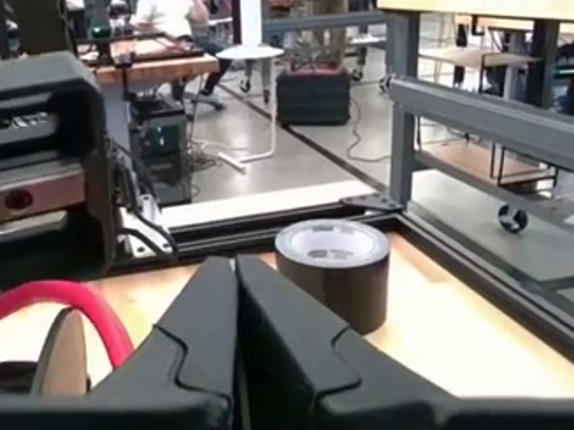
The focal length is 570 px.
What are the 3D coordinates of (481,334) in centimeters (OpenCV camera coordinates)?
(16.7, 10.4, 54.7)

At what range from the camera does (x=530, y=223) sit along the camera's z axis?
8.597ft

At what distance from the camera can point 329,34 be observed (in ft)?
15.025

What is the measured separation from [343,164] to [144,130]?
1248mm

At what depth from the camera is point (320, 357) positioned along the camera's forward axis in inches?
2.77

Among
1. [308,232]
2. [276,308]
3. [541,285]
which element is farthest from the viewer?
[541,285]

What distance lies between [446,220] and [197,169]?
141.5cm

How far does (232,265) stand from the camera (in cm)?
10.1

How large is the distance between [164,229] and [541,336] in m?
0.396

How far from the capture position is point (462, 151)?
6.971 ft

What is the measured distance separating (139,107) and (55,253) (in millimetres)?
2550

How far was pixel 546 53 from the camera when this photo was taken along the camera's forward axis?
2140 millimetres

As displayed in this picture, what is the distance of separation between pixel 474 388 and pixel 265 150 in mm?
3149

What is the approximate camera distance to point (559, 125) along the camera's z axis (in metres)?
1.498

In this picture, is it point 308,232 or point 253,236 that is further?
point 253,236

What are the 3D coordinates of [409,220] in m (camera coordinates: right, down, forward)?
(0.146, 0.005, 0.739)

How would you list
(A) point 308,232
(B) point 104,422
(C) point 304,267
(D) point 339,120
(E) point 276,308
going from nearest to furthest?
(B) point 104,422, (E) point 276,308, (C) point 304,267, (A) point 308,232, (D) point 339,120

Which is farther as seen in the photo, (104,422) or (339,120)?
(339,120)

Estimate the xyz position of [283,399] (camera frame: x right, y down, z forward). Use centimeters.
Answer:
(-0.1, 2.3, 7.4)

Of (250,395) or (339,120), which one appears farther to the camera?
(339,120)

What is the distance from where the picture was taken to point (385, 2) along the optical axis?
1.997 meters

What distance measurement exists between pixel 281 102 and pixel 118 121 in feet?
6.799

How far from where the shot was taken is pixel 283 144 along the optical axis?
372.7 centimetres
